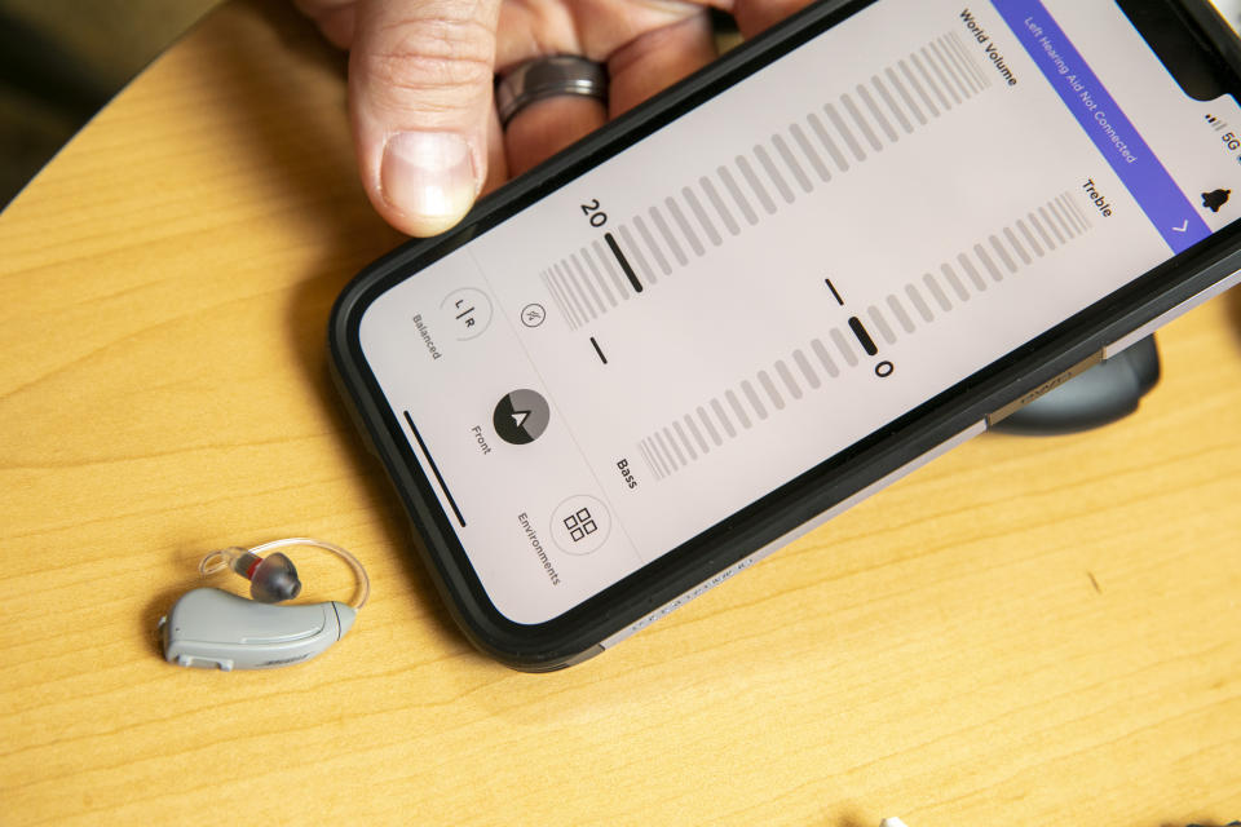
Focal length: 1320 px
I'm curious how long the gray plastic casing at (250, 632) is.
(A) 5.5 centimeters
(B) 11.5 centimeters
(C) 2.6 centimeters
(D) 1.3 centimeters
(C) 2.6 centimeters
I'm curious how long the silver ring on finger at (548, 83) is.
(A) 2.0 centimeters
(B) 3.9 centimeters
(A) 2.0 centimeters
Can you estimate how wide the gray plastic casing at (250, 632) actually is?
1.0 centimeters
